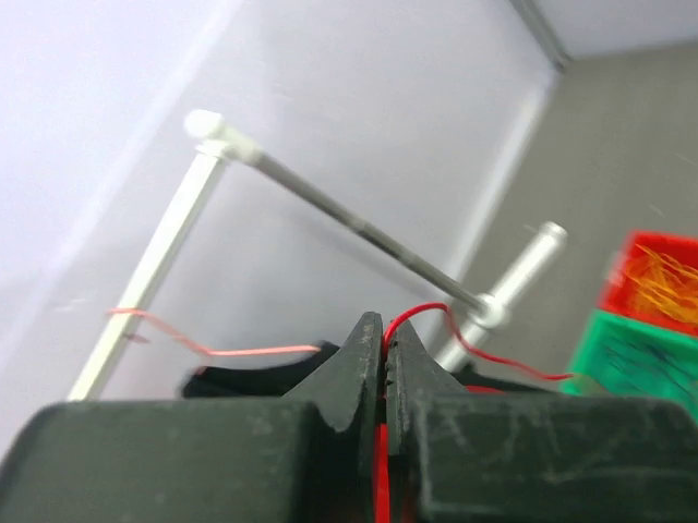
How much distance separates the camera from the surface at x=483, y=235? approximately 35.9 inches
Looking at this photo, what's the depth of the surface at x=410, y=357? approximately 4.0 inches
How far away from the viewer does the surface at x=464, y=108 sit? approximately 34.5 inches
